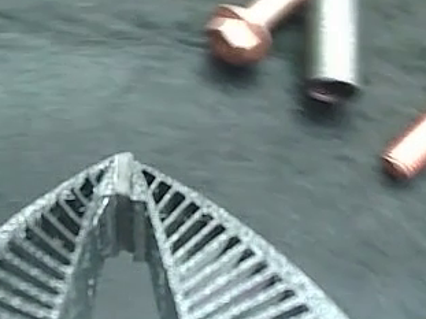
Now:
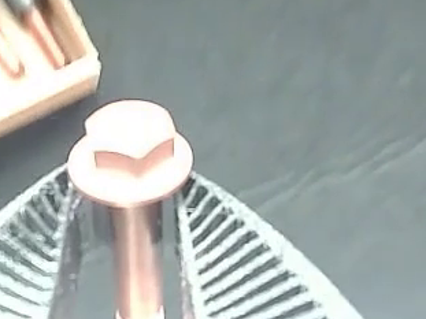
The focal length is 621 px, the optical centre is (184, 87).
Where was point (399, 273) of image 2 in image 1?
out of view
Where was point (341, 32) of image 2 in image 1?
out of view
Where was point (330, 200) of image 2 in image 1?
out of view
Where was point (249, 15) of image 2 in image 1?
out of view
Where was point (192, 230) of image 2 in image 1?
on the gripper
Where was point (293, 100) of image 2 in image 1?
out of view
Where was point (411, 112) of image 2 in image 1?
out of view
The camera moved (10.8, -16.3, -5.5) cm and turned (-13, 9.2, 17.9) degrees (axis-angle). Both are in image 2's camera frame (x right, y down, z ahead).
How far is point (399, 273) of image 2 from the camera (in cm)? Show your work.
Match in image 1: out of view, so can't triangulate
Depth ≈ 30.2 cm
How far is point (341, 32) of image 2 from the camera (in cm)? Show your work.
Match in image 1: out of view, so can't triangulate
Depth ≈ 33.0 cm
